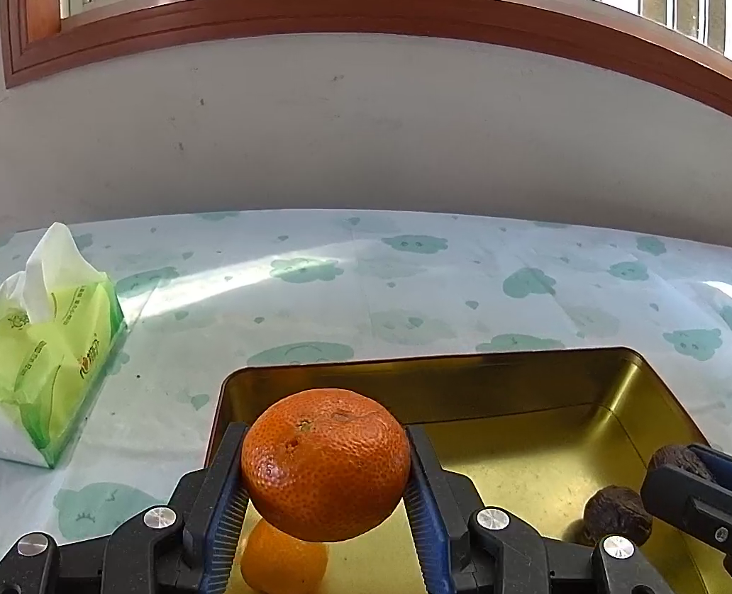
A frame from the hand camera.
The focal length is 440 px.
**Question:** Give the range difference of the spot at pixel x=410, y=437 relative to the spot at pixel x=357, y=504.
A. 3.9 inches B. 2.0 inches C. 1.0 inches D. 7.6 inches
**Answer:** C. 1.0 inches

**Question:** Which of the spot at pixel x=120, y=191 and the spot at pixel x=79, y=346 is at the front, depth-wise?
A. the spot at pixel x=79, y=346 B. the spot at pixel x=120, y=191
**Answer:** A. the spot at pixel x=79, y=346

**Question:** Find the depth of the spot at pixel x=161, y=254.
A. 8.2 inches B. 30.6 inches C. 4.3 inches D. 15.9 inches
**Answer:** D. 15.9 inches

